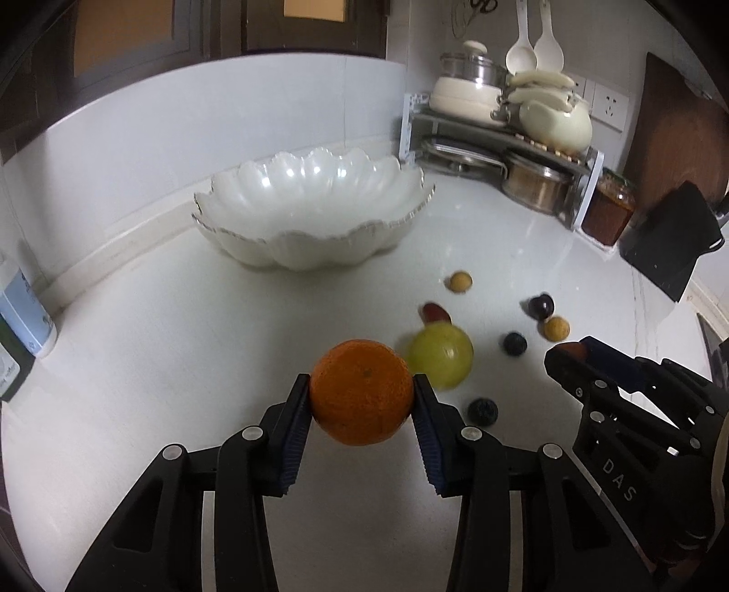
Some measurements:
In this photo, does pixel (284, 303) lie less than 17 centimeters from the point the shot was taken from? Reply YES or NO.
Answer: NO.
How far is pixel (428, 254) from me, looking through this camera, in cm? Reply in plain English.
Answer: From the lens, pixel (428, 254) is about 31.5 centimeters away.
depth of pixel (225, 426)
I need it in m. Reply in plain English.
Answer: From where the picture was taken, pixel (225, 426) is about 0.167 meters away.
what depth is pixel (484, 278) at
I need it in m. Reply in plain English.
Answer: The depth of pixel (484, 278) is 0.289 meters.
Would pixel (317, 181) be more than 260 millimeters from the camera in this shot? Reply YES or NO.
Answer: YES.
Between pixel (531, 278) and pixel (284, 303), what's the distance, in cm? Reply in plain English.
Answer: Measured in 3D, the distance from pixel (531, 278) to pixel (284, 303) is 28.3 centimeters.
